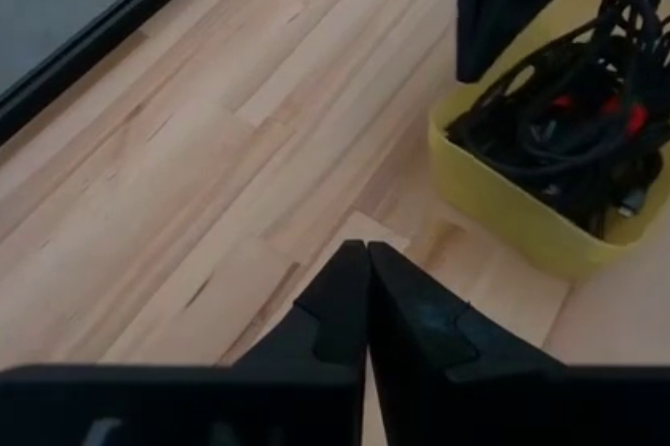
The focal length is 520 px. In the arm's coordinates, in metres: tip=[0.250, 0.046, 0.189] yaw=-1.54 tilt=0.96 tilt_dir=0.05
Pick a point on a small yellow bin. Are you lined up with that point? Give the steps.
Small yellow bin: at (559, 231)
Spot straight below the gripper: (355, 433)
Gap right in the picture ≈ 0.112 m
Gap up in the picture ≈ 0.091 m
Picture right, in the arm's axes = (cos(yaw), sin(yaw)) = (cos(-1.54), sin(-1.54)) = (0.031, -1.000)
Picture up, in the arm's axes = (-sin(yaw), cos(yaw)) = (1.000, 0.031)
Move = gap right × picture right + gap up × picture up = 0.112 × (0.031, -1.000) + 0.091 × (1.000, 0.031) = (0.094, -0.109) m
New position = tip + move = (0.250, 0.046) + (0.094, -0.109) = (0.344, -0.063) m
Length of the move = √(0.094² + (-0.109)²) = 0.144 m
Lined up (within 0.02 m)? 0.144 ≥ 0.02, so no
